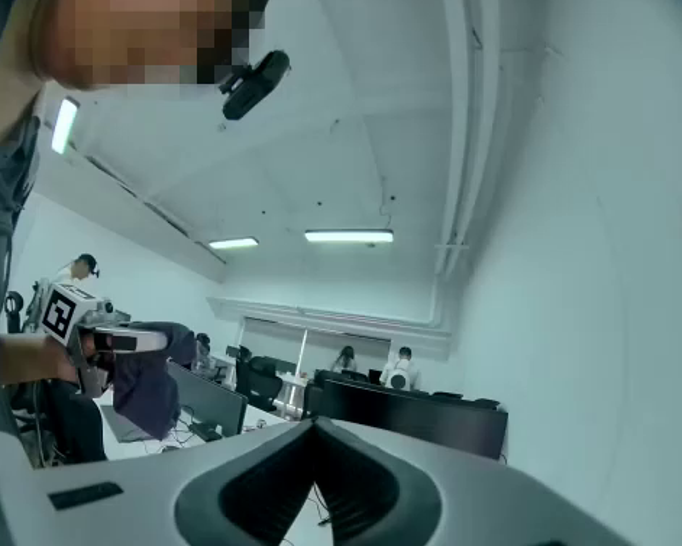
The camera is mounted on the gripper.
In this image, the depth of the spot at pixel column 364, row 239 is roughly 284 cm.
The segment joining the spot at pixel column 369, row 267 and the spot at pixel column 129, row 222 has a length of 451 cm.
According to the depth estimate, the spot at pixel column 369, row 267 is 390 cm from the camera.
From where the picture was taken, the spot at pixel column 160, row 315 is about 336 cm away.
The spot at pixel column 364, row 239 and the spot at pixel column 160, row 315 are 399 cm apart.
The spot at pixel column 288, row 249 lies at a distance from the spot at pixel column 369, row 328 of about 222 cm.
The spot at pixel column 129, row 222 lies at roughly 297 cm from the camera.
